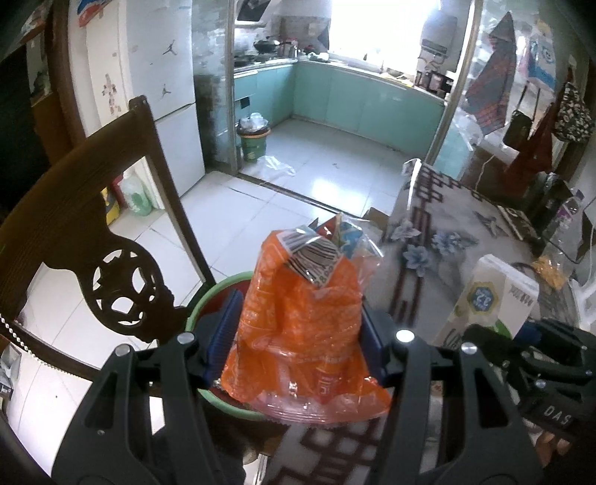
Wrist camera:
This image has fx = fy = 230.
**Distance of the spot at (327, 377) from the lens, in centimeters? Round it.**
9 cm.

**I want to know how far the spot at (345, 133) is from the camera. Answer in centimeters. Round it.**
244 cm.

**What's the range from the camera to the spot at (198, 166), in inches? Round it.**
61 in.

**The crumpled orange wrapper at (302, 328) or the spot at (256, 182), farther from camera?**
The spot at (256, 182).

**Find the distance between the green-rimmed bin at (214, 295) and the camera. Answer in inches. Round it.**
14 in.

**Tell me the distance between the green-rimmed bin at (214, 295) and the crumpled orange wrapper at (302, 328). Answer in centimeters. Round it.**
32 cm.

